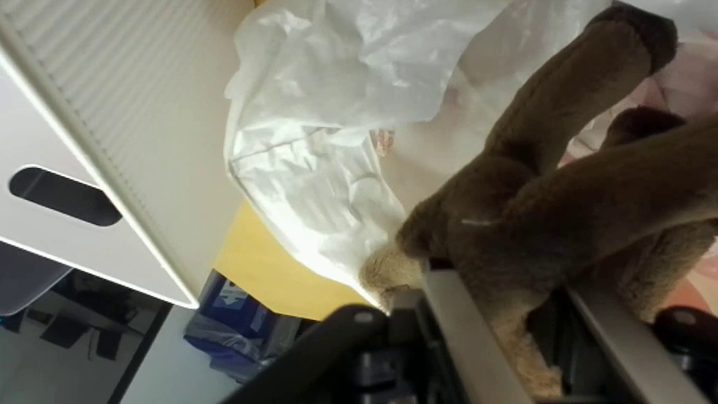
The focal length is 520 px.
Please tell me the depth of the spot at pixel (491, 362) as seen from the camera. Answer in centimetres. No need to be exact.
Approximately 9 cm.
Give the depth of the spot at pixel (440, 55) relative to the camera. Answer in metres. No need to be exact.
I'd say 0.19 m.
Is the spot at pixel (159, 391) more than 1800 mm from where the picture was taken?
yes
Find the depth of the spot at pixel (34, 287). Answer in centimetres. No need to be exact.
90 cm or so.
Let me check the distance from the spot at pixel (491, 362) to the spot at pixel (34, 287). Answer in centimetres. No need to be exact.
Looks like 99 cm.
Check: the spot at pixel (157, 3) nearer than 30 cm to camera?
yes
